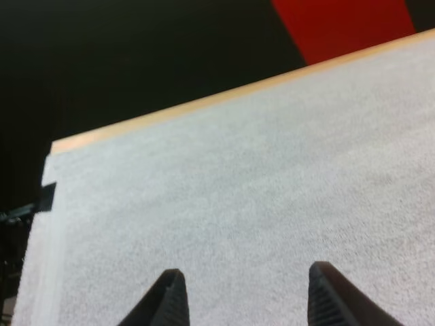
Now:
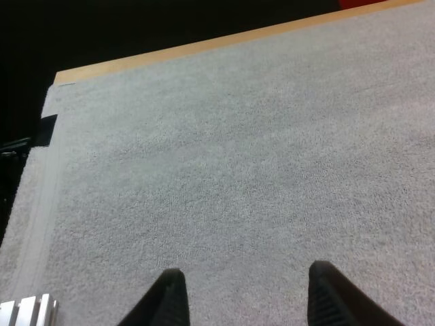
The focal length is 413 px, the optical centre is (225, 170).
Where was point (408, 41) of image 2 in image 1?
[361, 93]
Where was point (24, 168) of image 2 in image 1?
[29, 233]
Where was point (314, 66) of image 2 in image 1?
[282, 120]
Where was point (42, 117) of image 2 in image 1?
[42, 185]
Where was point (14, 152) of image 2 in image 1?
[19, 219]
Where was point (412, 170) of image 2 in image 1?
[370, 205]
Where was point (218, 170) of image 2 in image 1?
[204, 220]
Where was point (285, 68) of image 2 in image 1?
[257, 124]
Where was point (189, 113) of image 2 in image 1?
[176, 170]
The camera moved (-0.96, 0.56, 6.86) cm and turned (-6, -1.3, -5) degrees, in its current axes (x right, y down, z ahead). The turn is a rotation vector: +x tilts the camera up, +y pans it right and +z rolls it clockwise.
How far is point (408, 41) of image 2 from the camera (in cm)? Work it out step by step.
In image 1: (361, 93)
Lens distortion: small
Without the rotation = (361, 93) rotated by (6, 1.3, 5) degrees = (383, 60)
Disparity in x = 383 − 408 = -25 px
Pixels from centre = 383 − 225 = 158 px
Depth = (focal length × move right − pixels from centre × move ahead) ÷ disparity = (413 × (-0.96) − 158 × 6.86) ÷ (-25) = (-396.48 − 1083.88) ÷ (-25) = -1480.36 ÷ (-25) = 59.2 cm
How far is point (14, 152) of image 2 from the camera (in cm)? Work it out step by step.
In image 1: (19, 219)
Lens distortion: small
Without the rotation = (19, 219) rotated by (6, 1.3, 5) degrees = (30, 158)
Disparity in x = 30 − 14 = 16 px
Pixels from centre = 30 − 225 = -195 px
Depth = (focal length × move right − pixels from centre × move ahead) ÷ disparity = (413 × (-0.96) − (-195) × 6.86) ÷ 16 = (-396.48 − (-1337.7)) ÷ 16 = 941.22 ÷ 16 = 58.8 cm
